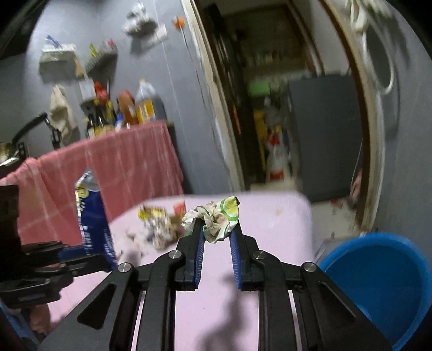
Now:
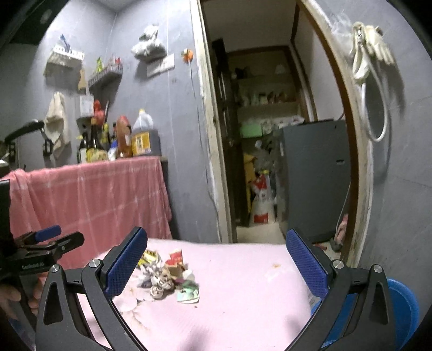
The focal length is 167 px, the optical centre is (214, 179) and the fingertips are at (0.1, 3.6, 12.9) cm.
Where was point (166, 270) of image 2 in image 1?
[168, 221]
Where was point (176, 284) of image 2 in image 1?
[179, 235]
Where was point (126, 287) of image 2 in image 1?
[133, 244]
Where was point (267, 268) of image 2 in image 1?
[270, 216]
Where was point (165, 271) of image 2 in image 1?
[168, 222]
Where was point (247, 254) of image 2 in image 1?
[250, 202]
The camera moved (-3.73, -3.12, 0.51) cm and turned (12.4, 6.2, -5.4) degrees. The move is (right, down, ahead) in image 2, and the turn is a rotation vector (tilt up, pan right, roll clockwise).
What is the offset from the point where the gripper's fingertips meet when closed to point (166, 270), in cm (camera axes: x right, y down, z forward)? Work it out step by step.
In image 1: (168, 221)
Lens distortion: too large to triangulate
Depth ~ 24.2 cm
Right of the camera ~ -8.0 cm
Down from the camera ~ 15.3 cm
From the fingertips = (right, down, depth) - fingertips = (-8.0, 15.3, 24.2) - (0.1, 3.6, 12.9) = (-8.1, 11.7, 11.3) cm
Between the fingers? no
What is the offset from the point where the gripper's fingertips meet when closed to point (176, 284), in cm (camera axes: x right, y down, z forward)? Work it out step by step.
In image 1: (179, 235)
Lens distortion: too large to triangulate
Depth ~ 23.2 cm
Right of the camera ~ -6.3 cm
Down from the camera ~ 17.4 cm
From the fingertips = (right, down, depth) - fingertips = (-6.3, 17.4, 23.2) - (0.1, 3.6, 12.9) = (-6.4, 13.8, 10.3) cm
Between the fingers? no
